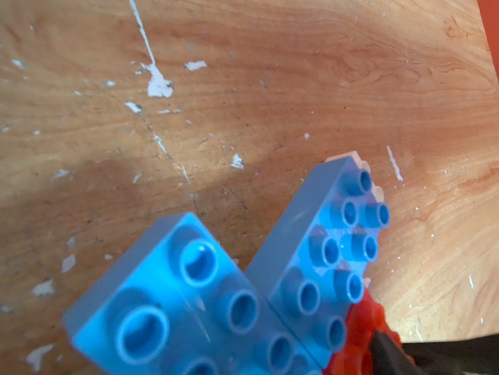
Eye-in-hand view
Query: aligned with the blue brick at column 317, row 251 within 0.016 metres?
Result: Nope.
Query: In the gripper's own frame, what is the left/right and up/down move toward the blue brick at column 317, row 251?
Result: 0.019 metres to the right; 0.032 metres up.
